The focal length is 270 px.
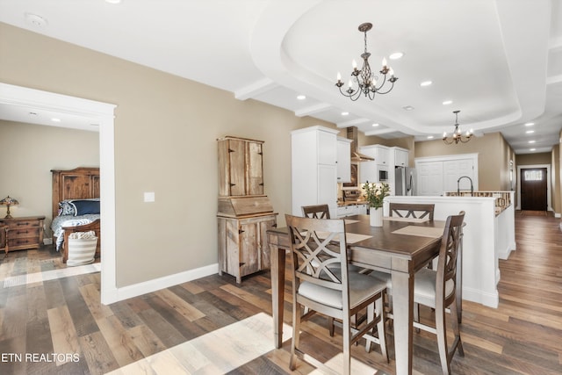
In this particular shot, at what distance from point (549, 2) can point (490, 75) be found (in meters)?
2.03

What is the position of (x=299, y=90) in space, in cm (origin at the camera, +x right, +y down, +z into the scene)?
(24, -132, 360)

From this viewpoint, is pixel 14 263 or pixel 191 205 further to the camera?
pixel 14 263

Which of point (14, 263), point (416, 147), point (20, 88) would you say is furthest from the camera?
point (416, 147)

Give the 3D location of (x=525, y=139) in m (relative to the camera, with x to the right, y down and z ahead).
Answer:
(7.76, -1.53, 8.43)

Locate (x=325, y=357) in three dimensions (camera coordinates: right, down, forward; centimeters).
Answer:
(32, 125, 195)

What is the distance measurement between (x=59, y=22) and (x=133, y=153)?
1.34m

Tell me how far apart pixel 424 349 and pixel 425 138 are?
23.9ft

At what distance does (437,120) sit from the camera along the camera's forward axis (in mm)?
6203

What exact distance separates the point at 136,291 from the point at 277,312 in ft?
6.62

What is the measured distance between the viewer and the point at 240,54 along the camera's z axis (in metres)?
2.98

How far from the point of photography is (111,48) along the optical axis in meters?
2.85

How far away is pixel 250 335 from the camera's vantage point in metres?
2.27

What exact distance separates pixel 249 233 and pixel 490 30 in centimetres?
343

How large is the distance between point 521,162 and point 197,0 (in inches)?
617

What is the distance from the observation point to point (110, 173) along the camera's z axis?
2.95 metres

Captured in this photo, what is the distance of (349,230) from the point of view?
2.18m

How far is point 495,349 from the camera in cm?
200

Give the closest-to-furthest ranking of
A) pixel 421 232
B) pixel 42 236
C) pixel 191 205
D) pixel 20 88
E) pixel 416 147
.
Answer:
pixel 421 232 < pixel 20 88 < pixel 191 205 < pixel 42 236 < pixel 416 147

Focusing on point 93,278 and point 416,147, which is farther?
point 416,147

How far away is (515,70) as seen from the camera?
3061 millimetres

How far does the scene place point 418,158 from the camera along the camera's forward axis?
8.44 m
